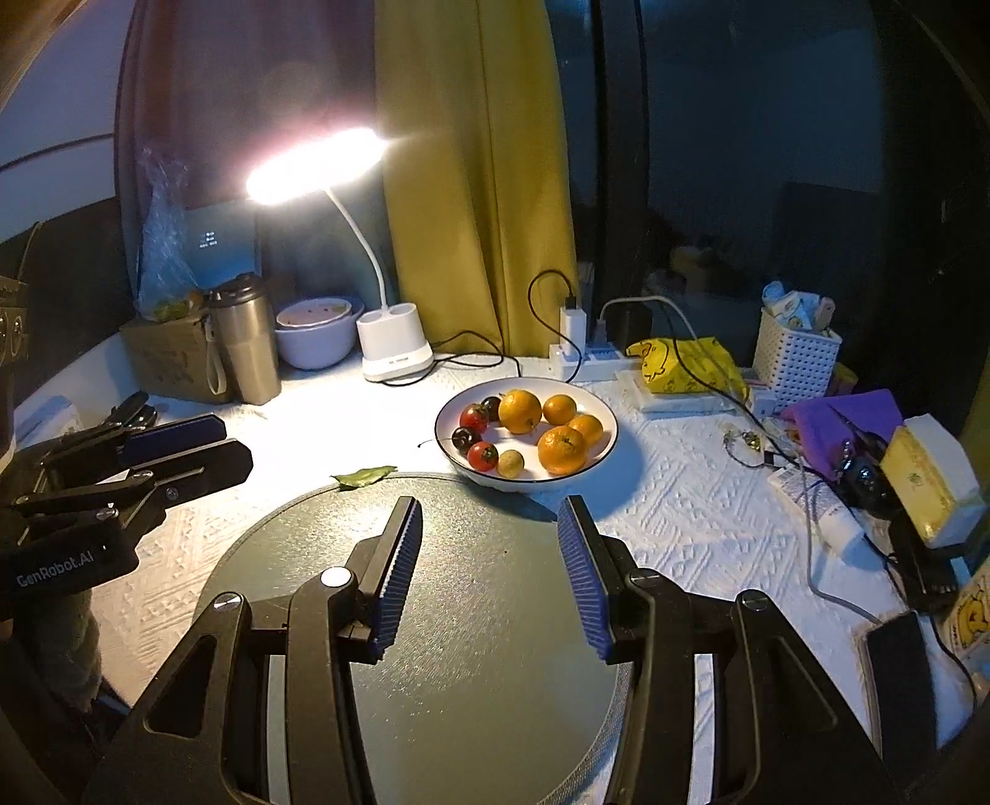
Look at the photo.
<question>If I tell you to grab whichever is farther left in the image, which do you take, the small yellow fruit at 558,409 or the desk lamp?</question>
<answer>the desk lamp</answer>
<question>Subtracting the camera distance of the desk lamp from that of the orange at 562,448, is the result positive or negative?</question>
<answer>negative</answer>
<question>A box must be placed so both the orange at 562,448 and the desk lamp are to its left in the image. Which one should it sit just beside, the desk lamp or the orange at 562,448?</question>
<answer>the orange</answer>
